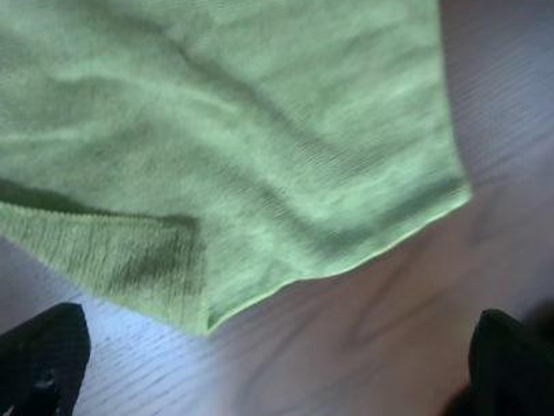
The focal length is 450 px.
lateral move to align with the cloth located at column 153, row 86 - left 2.4 inches
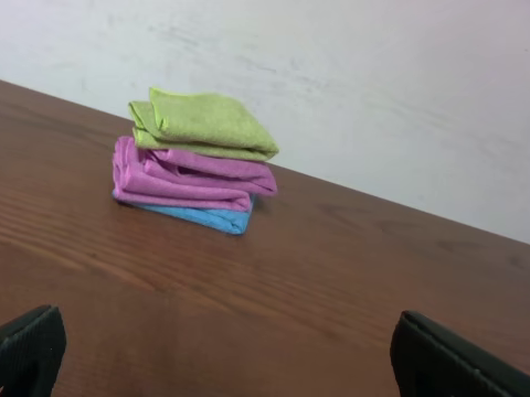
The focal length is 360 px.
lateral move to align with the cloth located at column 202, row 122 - left 1.0 inches
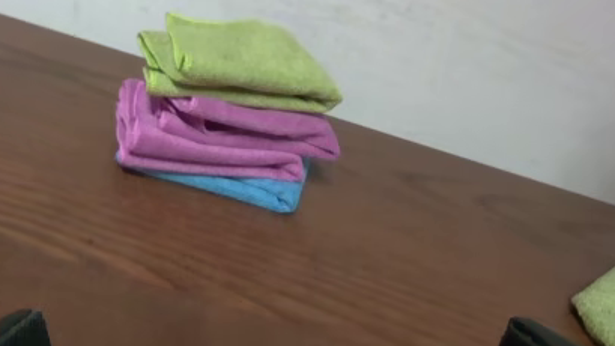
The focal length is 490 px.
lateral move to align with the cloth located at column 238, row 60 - left 1.0 inches
